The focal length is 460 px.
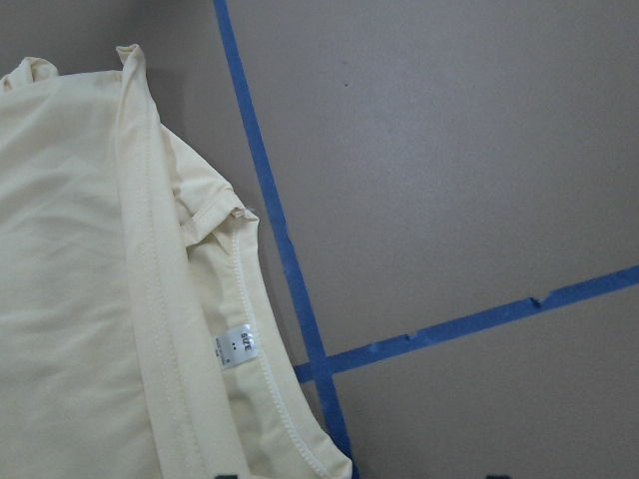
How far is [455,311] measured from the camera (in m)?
0.261

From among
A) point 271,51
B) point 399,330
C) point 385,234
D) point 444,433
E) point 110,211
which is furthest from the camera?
point 271,51

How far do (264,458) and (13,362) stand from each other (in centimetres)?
16.0

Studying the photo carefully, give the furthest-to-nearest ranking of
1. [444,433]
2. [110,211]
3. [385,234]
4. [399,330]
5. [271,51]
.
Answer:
[271,51] → [110,211] → [385,234] → [399,330] → [444,433]

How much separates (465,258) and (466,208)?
34 mm

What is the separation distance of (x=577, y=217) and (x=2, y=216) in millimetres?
372

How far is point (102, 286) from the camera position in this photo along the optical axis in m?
0.286

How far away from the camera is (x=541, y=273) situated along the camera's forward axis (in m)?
0.266

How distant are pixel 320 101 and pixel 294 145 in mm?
40

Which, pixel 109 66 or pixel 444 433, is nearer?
pixel 444 433

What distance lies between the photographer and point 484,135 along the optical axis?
0.305 m

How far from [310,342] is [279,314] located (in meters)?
0.025

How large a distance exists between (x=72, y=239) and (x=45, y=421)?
111 millimetres

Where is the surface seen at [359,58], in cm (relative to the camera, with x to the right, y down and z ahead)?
(2.9, -13.2, 33.9)

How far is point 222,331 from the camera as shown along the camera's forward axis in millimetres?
269

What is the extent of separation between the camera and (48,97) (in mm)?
343

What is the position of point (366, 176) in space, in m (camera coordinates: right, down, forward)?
(0.030, -0.040, 0.301)

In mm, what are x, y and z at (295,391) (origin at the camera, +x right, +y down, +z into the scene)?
(-14, 83, 249)

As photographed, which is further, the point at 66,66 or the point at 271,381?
the point at 66,66

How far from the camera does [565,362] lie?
0.805 ft

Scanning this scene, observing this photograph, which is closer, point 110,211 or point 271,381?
point 271,381

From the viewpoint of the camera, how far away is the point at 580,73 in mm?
318

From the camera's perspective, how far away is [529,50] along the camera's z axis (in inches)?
12.95
